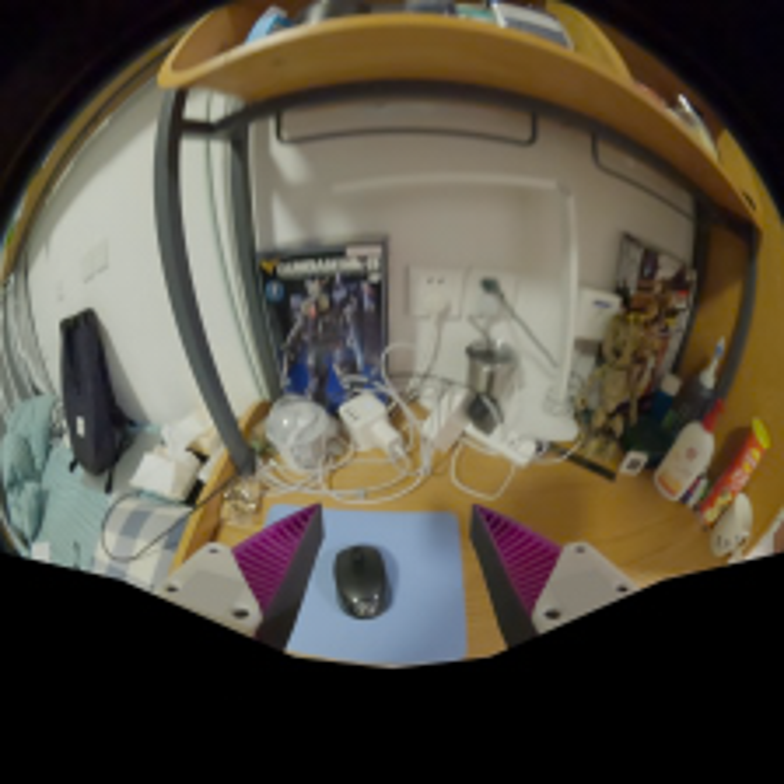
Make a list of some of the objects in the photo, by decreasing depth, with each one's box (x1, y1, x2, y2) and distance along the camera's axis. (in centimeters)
white power adapter: [340, 392, 406, 458]; 46.4 cm
metal cup: [466, 340, 518, 399]; 45.5 cm
white power strip: [466, 424, 536, 466]; 43.9 cm
Gundam model box: [259, 238, 388, 413]; 42.6 cm
black computer mouse: [332, 546, 388, 620]; 27.5 cm
blue mouse pad: [287, 508, 466, 665]; 26.6 cm

